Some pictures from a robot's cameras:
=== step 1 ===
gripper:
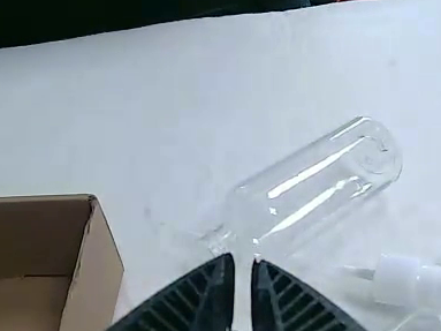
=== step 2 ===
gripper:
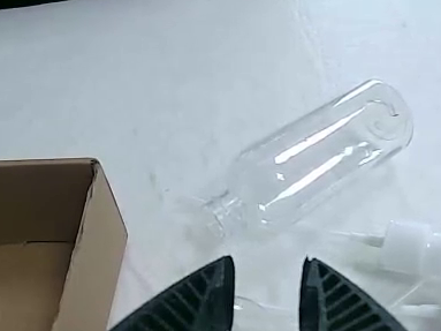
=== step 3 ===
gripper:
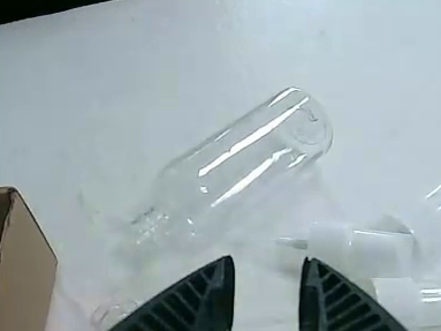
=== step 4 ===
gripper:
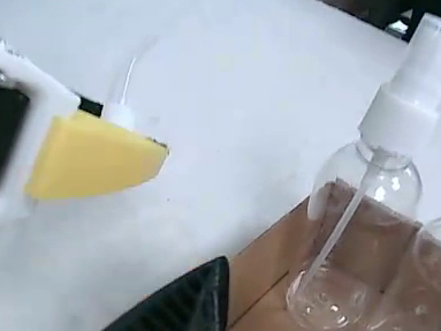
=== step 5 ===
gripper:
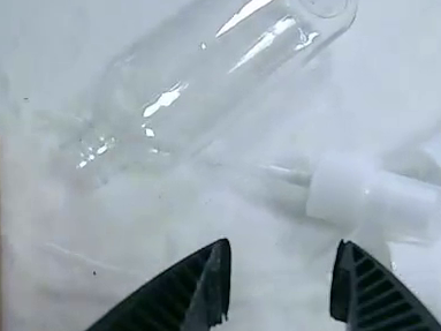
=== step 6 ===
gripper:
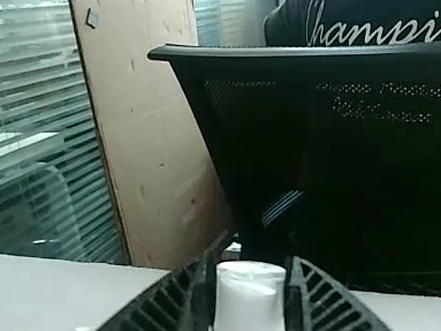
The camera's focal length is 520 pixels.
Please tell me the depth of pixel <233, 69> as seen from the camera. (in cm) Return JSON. {"value_cm": 45.4}
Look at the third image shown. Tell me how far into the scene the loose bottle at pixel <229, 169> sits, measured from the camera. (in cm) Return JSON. {"value_cm": 29.2}
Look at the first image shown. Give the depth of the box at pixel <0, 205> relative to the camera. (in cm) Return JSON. {"value_cm": 28.7}
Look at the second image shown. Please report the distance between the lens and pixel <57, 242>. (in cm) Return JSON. {"value_cm": 30.2}
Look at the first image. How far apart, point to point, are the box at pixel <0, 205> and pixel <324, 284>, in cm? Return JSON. {"value_cm": 18.2}
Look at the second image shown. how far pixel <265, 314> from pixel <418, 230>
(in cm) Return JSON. {"value_cm": 8.6}
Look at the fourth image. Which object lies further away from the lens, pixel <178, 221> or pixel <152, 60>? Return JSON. {"value": "pixel <152, 60>"}
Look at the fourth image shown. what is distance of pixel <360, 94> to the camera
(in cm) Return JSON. {"value_cm": 41.3}
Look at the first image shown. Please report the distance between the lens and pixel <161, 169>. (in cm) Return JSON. {"value_cm": 38.3}
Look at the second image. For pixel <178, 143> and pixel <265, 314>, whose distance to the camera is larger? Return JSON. {"value": "pixel <178, 143>"}
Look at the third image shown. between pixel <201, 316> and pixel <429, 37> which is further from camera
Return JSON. {"value": "pixel <429, 37>"}
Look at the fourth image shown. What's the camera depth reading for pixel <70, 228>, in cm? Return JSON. {"value_cm": 30.0}
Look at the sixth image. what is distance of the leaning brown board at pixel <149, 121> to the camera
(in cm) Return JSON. {"value_cm": 118.8}
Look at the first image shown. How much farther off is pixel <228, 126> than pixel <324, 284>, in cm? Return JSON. {"value_cm": 12.0}
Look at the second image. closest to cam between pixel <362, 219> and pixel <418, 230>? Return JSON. {"value": "pixel <418, 230>"}
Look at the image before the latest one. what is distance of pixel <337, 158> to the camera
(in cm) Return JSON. {"value_cm": 17.3}
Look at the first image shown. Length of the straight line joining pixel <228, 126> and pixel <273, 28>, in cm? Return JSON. {"value_cm": 14.9}
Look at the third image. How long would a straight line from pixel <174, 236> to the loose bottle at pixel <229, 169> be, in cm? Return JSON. {"value_cm": 5.4}
